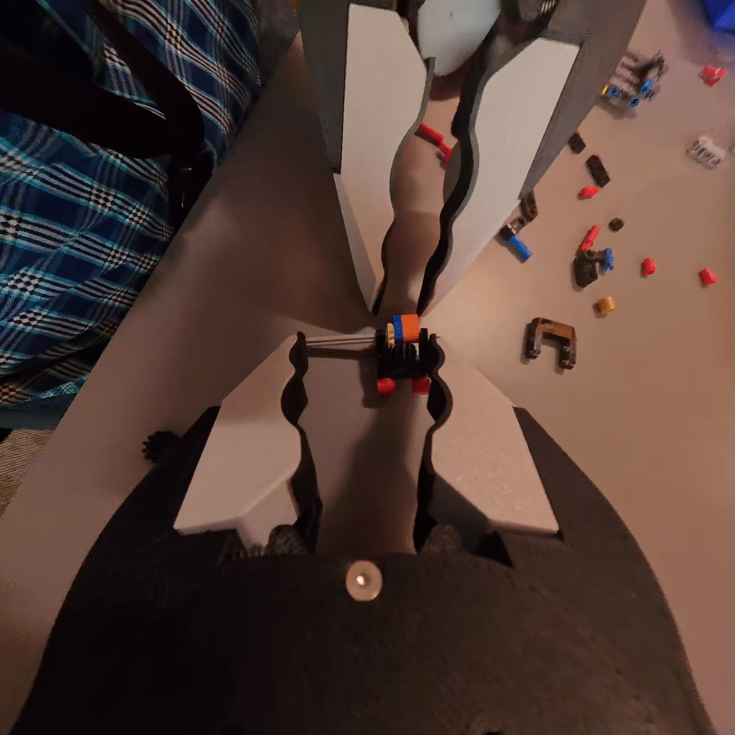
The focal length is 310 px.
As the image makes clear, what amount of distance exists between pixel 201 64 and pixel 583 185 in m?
0.231

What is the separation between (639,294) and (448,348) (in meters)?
0.159

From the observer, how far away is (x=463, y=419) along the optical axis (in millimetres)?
87

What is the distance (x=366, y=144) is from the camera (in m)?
0.106

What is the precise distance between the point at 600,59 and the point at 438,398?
4.45 inches

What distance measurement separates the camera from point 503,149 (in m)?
0.107

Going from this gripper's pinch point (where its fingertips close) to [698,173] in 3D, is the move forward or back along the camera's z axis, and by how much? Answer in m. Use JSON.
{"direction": "forward", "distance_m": 0.074}

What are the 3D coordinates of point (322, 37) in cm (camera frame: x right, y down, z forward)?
(-1.3, -9.5, 8.9)

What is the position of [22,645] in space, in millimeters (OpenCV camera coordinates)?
(-125, 100, 112)

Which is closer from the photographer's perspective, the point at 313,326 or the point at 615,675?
the point at 615,675

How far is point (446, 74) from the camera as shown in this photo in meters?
0.119

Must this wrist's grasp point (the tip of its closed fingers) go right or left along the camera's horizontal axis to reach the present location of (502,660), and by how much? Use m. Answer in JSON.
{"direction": "right", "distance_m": 0.018}

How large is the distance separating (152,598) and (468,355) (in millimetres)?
153

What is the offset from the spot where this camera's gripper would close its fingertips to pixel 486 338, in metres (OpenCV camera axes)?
(0.065, -0.001, 0.018)

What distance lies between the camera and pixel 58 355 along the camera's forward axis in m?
0.144

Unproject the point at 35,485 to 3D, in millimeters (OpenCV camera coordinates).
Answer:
(-134, 48, 125)

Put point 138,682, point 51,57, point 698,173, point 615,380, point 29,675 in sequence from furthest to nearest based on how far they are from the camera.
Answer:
point 698,173
point 615,380
point 29,675
point 51,57
point 138,682

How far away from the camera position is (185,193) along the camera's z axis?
0.159 metres

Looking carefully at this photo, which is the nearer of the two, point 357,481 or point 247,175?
point 357,481

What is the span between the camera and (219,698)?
3.8 centimetres

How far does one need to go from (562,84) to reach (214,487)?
151 millimetres

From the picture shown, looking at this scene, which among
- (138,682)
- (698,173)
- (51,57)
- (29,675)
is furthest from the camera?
(698,173)

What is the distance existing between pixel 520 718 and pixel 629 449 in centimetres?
17.5

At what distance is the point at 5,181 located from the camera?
0.290 feet

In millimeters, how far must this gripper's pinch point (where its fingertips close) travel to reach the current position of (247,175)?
119

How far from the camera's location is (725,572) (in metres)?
0.153

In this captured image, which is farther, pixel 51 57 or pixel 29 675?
pixel 29 675
